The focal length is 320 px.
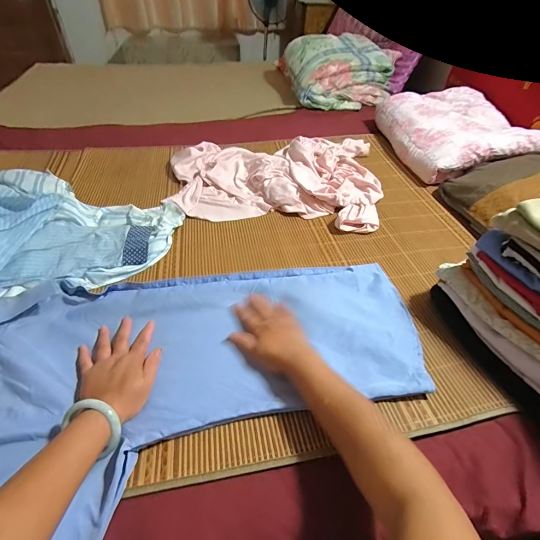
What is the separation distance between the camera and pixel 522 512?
379 millimetres

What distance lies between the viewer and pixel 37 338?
0.509 meters

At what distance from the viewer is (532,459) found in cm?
41.5

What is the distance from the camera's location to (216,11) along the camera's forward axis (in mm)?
2201

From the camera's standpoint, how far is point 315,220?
2.685 feet

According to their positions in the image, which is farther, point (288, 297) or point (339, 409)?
point (288, 297)

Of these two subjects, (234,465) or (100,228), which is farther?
(100,228)

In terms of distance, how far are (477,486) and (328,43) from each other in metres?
1.543

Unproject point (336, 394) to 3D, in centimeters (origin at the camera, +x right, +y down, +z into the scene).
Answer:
(8.2, 15.2, 39.1)

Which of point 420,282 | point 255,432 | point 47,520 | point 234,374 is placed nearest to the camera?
point 47,520

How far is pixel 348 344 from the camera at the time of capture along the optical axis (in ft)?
1.753

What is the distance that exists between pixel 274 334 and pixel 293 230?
35.0 cm

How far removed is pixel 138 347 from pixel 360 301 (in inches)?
15.48

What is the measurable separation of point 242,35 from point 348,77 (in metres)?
1.486

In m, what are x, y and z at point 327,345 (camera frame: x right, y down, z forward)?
(0.097, 0.126, 0.534)

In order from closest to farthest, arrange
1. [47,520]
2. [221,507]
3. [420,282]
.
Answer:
[47,520]
[221,507]
[420,282]

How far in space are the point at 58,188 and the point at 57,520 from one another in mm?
687

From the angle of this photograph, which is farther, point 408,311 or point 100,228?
point 100,228

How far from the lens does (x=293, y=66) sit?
1.371 m

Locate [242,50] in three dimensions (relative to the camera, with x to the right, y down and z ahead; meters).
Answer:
(-0.196, -1.595, 2.311)

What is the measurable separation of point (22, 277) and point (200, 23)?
7.855 ft

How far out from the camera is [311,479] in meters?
0.401

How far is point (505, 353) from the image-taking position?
1.553ft
